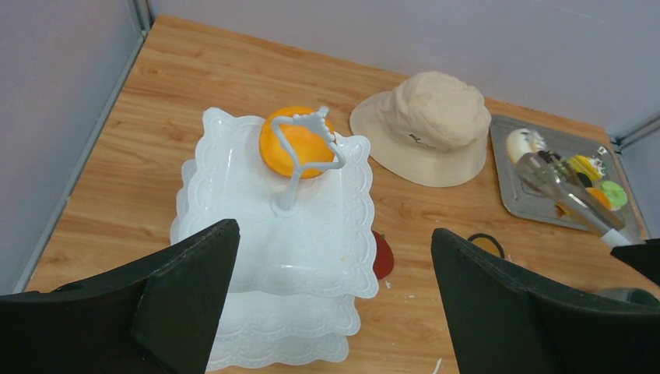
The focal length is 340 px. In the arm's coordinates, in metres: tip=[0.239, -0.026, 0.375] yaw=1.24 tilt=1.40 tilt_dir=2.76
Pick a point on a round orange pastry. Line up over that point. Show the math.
Round orange pastry: at (308, 143)
Where the gripper would land: (299, 287)
Error right in the image: about -0.004 m
Error up in the image: about 0.110 m
Image right, in the arm's axes = (cos(yaw), sin(yaw)) = (cos(1.24), sin(1.24)) = (0.325, 0.946)
Image up, in the arm's axes = (-sin(yaw), cos(yaw)) = (-0.946, 0.325)
Move = error right * image right + error up * image up = -0.004 * (0.325, 0.946) + 0.110 * (-0.946, 0.325) = (-0.105, 0.032) m
New position = tip + move = (0.239, -0.026) + (-0.105, 0.032) = (0.134, 0.006) m
Distance to move = sqrt((-0.105)^2 + 0.032^2) = 0.110 m
Lined up to begin with (within 0.02 m)? 0.110 >= 0.02, so no
